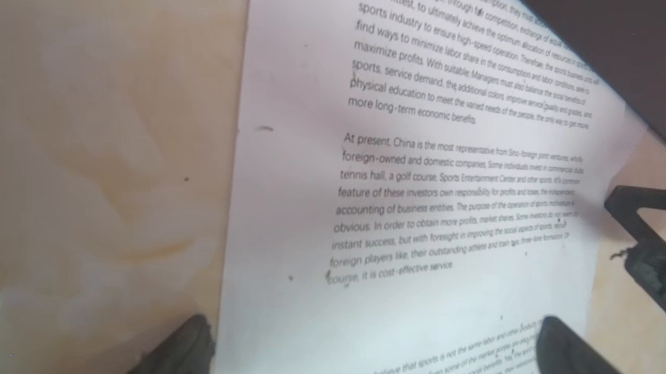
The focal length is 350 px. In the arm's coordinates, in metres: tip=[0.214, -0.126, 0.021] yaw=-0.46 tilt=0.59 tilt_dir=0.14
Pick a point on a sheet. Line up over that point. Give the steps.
Sheet: pixel (429, 129)
Going straight down, the gripper lands at: (327, 288)
Gap right in the image ~ 0.041 m
Gap up in the image ~ 0.047 m
Image right, in the arm's axes = (cos(yaw), sin(yaw)) = (cos(-0.46), sin(-0.46)) = (0.896, -0.444)
Image up, in the arm's axes = (-sin(yaw), cos(yaw)) = (0.444, 0.896)
Move = gap right * image right + gap up * image up = 0.041 * (0.896, -0.444) + 0.047 * (0.444, 0.896) = (0.058, 0.024) m
Goal = tip + move = (0.214, -0.126) + (0.058, 0.024) = (0.272, -0.102) m
Distance to move = sqrt(0.058**2 + 0.024**2) = 0.063 m
Lined up before the move (within 0.02 m)? 0.063 >= 0.02, so no
